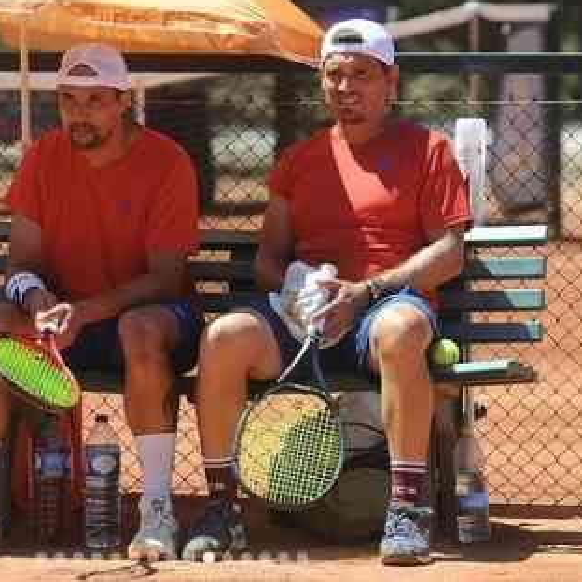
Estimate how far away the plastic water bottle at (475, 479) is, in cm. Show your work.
Opposite edges: (468, 428), (474, 543)
Real size: about 32.2 cm
Size in the image = sqrt((474 - 468)^2 + (543 - 428)^2) = 115 px
Focal length: about 4820 px
Distance = focal length * real size / size in the image = 4820 * 32.2 / 115 = 1349.6 cm
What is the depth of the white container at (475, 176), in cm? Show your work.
Opposite edges: (475, 117), (475, 226)
Real size: about 32.5 cm
Size in the image = 226 - 117 = 109 px
Distance = focal length * real size / size in the image = 4820 * 32.5 / 109 = 1437.2 cm
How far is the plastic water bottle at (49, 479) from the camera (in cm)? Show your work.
Opposite edges: (50, 415), (50, 545)
Real size: about 36.3 cm
Size in the image = 545 - 415 = 130 px
Distance = focal length * real size / size in the image = 4820 * 36.3 / 130 = 1345.9 cm
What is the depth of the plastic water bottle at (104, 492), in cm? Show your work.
Opposite edges: (103, 413), (101, 555)
Real size: about 39.0 cm
Size in the image = sqrt((103 - 101)^2 + (555 - 413)^2) = 142 px
Distance = focal length * real size / size in the image = 4820 * 39.0 / 142 = 1323.8 cm
